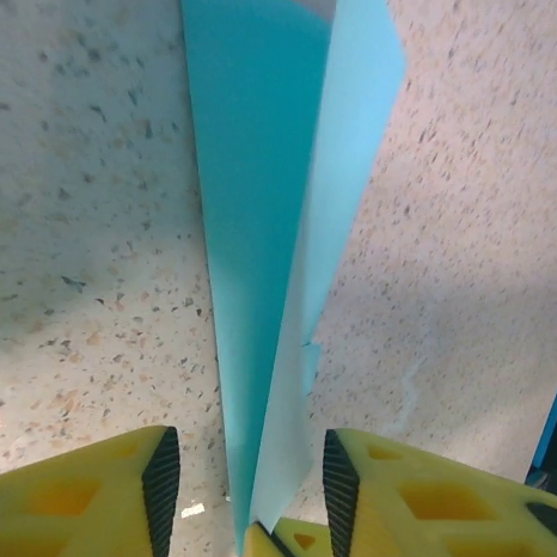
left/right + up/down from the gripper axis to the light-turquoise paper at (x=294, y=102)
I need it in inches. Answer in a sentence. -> The alignment correction needed for the light-turquoise paper at (x=294, y=102) in the gripper frame is 1 inch to the right and 2 inches up.
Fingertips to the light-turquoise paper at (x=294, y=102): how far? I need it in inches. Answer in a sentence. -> The separation between the fingertips and the light-turquoise paper at (x=294, y=102) measures 4 inches.
